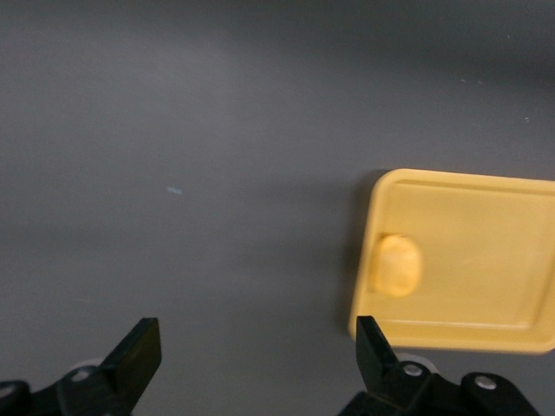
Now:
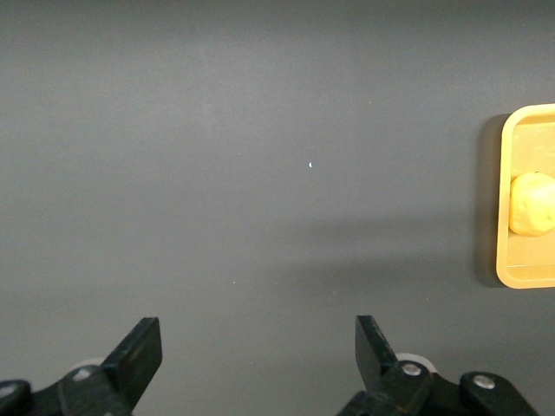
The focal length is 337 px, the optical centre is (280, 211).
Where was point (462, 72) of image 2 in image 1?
[345, 118]
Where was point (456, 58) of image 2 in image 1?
[340, 102]
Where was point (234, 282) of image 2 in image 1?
[82, 301]
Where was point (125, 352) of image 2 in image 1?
on the gripper
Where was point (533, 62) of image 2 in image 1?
[417, 121]
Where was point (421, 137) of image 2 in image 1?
[295, 180]
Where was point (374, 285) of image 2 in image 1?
[232, 322]
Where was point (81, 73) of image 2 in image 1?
out of view
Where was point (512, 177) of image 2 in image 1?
[381, 234]
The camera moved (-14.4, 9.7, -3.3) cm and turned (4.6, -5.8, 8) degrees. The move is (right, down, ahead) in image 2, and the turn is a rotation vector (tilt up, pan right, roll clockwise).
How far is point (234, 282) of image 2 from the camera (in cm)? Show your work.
Same point in image 1: (82, 301)
Lens distortion: small
Corrected for the turn = (82, 301) rotated by (-4.6, 5.8, -8) degrees = (136, 349)
Disparity in x = 136 - 234 = -98 px
Pixels from centre = 136 - 280 = -144 px
Depth = (focal length * move right - pixels from centre * move ahead) / disparity = (337 * (-14.4) - (-144) * (-3.3)) / (-98) = (-4852.8 - 475.2) / (-98) = -5328 / (-98) = 54.4 cm
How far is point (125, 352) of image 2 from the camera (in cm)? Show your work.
Same point in image 1: it moves with the camera, so can't triangulate
Depth ~ 12.0 cm
